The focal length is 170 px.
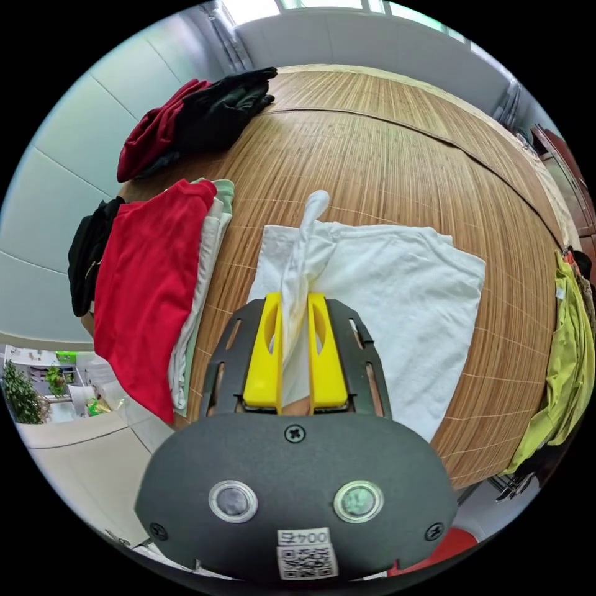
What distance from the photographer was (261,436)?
4.4 cm

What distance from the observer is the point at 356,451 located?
0.130ft

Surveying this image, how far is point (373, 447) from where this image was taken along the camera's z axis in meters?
0.040

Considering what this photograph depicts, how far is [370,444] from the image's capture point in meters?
0.041

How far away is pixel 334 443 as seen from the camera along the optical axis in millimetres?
42
